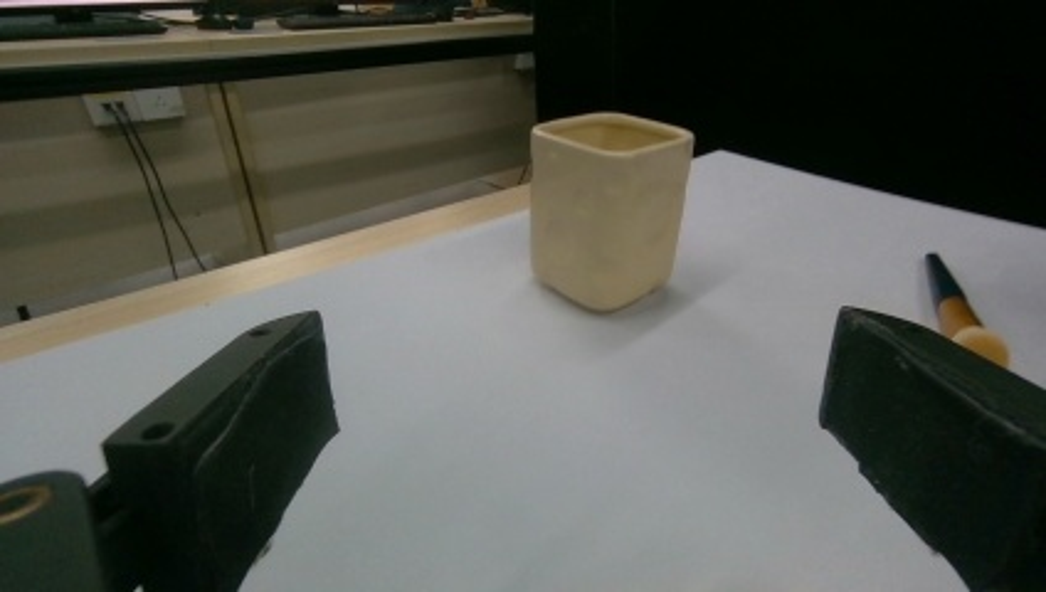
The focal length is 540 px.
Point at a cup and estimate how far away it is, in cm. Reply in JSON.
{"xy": [613, 159], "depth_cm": 29.3}
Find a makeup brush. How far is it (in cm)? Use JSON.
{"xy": [963, 329], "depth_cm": 30.6}
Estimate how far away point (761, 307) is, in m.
0.36
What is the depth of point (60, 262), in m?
1.15
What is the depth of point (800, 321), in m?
0.35
